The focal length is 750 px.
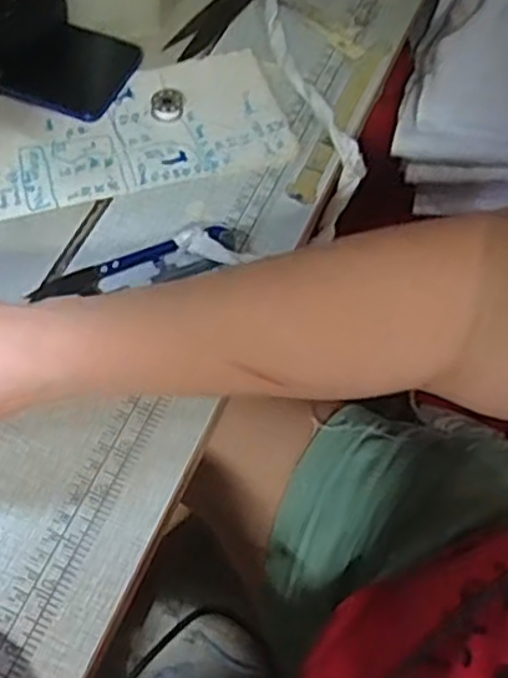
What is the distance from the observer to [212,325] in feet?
1.07

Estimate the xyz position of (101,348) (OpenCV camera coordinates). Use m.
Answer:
(-0.065, 0.004, 0.313)

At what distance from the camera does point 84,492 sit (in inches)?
14.13

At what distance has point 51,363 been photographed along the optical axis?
0.31 m

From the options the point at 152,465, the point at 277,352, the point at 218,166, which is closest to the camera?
the point at 277,352

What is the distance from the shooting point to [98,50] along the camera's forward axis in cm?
52.3

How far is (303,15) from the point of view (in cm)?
55.3

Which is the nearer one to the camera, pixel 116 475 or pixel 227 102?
pixel 116 475

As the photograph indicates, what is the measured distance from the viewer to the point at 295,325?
33.3 centimetres

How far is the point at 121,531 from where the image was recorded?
0.35m

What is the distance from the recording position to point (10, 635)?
1.061 ft

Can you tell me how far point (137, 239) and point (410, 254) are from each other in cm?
16.5

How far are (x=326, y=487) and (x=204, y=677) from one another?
1.906ft

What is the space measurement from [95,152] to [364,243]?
0.20 metres

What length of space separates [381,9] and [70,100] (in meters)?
0.24

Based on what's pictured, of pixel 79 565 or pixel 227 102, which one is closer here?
pixel 79 565

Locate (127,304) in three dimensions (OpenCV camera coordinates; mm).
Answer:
(-57, -15, 326)

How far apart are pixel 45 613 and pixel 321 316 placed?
18.1cm

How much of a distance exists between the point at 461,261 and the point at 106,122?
25.3 cm

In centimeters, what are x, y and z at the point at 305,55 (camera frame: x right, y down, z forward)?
(3.3, -19.6, 53.0)

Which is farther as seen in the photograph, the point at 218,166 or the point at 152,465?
the point at 218,166

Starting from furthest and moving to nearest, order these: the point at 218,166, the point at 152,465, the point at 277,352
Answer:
the point at 218,166 → the point at 152,465 → the point at 277,352

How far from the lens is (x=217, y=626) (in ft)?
3.38
